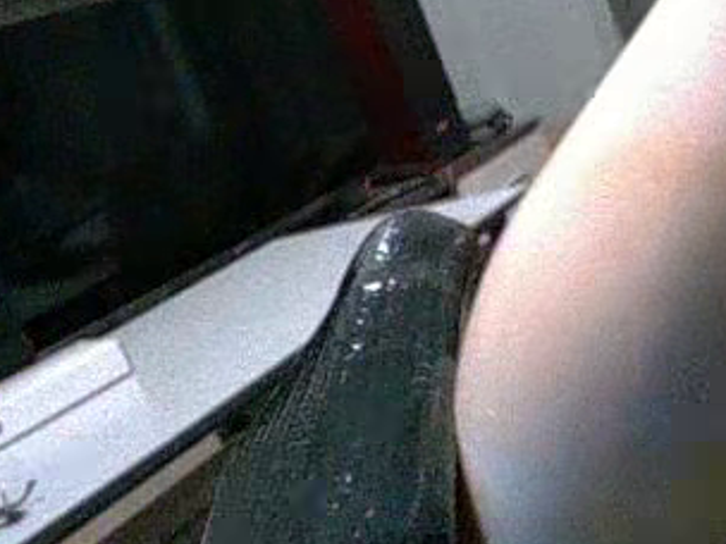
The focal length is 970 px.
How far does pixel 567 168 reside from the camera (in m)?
0.062

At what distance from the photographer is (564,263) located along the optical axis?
60 mm

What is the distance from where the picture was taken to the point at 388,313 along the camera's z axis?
7.1 cm

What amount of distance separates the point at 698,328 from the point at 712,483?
0.035ft

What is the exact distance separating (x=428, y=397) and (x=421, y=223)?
22 millimetres

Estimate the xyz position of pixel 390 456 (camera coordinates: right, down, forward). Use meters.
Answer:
(0.002, 0.011, 0.060)

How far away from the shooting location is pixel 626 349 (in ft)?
0.189

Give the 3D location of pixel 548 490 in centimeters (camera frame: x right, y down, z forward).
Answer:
(1.2, 1.4, 6.2)

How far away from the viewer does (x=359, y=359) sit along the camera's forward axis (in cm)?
6.7

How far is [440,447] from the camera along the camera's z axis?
0.204 feet

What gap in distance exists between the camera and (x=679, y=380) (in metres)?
0.057

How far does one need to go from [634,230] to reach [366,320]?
0.072 feet

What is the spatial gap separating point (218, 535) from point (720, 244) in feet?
0.112

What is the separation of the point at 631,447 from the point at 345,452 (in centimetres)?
1.7

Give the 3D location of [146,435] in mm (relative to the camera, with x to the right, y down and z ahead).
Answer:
(-223, 168, 1074)

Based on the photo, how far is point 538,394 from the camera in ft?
0.201

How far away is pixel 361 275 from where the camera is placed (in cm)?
7.8
